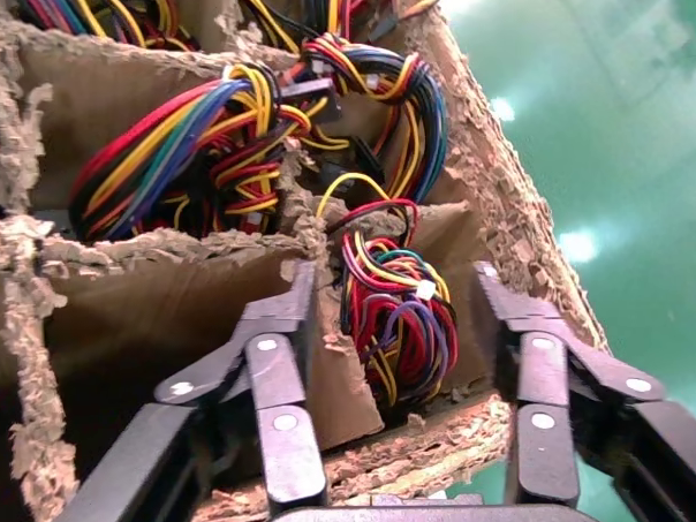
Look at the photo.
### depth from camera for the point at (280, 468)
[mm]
74 mm.

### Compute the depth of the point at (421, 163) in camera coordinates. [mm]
226 mm.

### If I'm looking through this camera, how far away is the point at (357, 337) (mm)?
188 mm.

